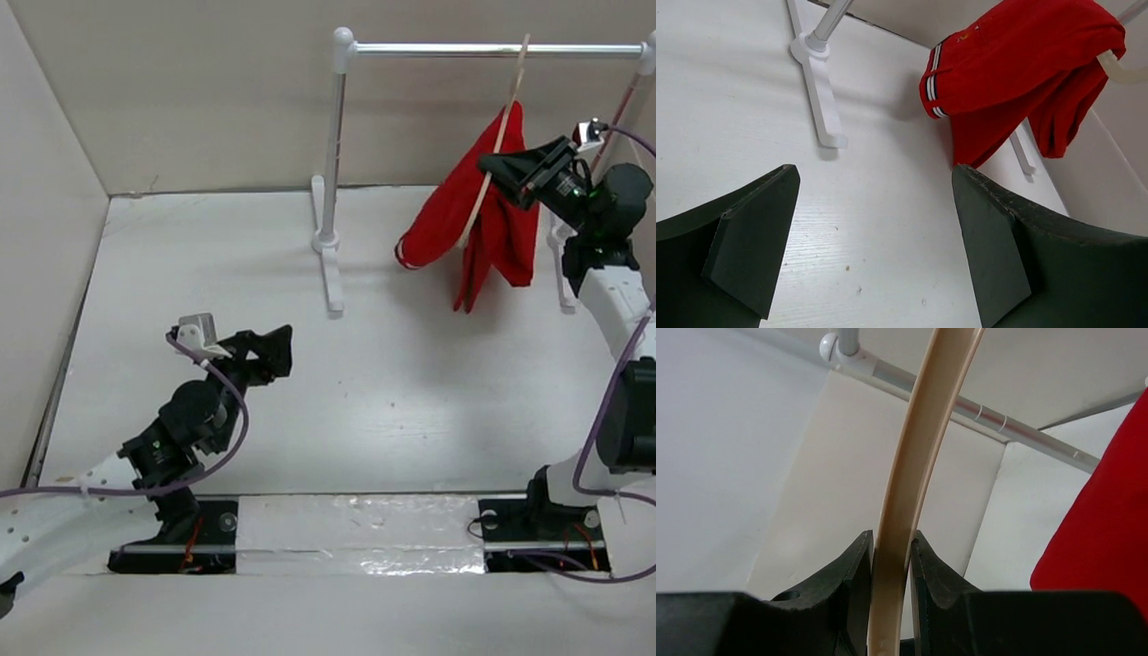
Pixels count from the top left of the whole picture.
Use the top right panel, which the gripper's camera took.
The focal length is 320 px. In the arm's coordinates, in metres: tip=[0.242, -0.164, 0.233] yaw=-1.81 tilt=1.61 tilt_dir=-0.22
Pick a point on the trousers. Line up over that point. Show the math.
Trousers: pixel (1017, 56)
Where the gripper would land: (749, 293)
Gap right in the picture ~ 0.222 m
Gap up in the picture ~ 0.276 m
Picture right, in the arm's axes = (cos(yaw), sin(yaw)) = (cos(-1.81), sin(-1.81)) = (-0.237, -0.972)
Picture up, in the arm's axes = (-sin(yaw), cos(yaw)) = (0.972, -0.237)
Move = gap right * picture right + gap up * picture up = 0.222 * (-0.237, -0.972) + 0.276 * (0.972, -0.237) = (0.216, -0.281) m
Target = tip + move = (0.242, -0.164) + (0.216, -0.281) = (0.458, -0.445) m
Length of the move = sqrt(0.216**2 + (-0.281)**2) = 0.354 m
Already lined up (within 0.02 m)? 0.354 >= 0.02, so no
